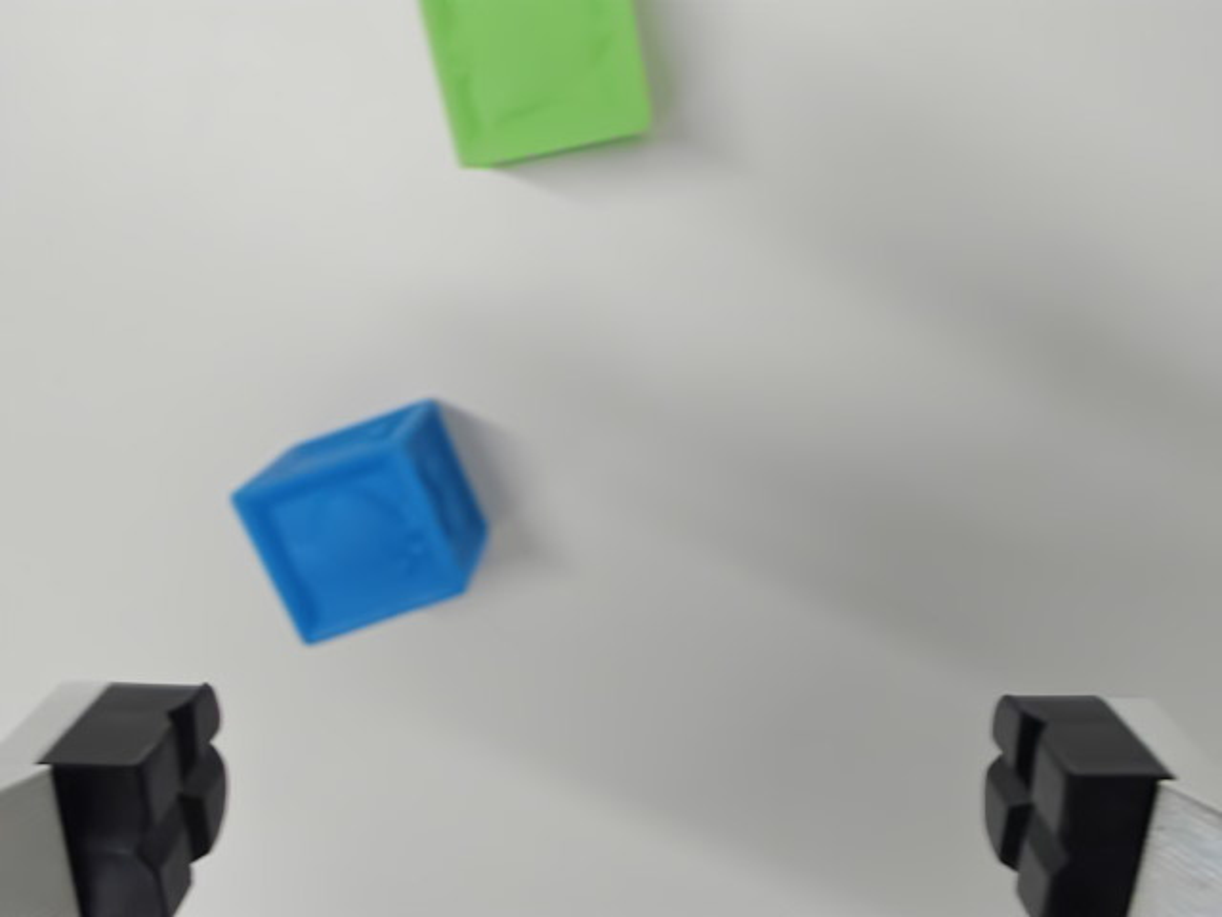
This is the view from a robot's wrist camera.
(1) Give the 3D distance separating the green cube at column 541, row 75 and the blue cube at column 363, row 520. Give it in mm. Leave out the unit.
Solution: 136
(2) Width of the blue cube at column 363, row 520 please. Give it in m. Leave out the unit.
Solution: 0.070
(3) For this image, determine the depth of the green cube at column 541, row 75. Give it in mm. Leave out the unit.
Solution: 257
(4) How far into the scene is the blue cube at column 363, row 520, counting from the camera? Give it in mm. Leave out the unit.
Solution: 289
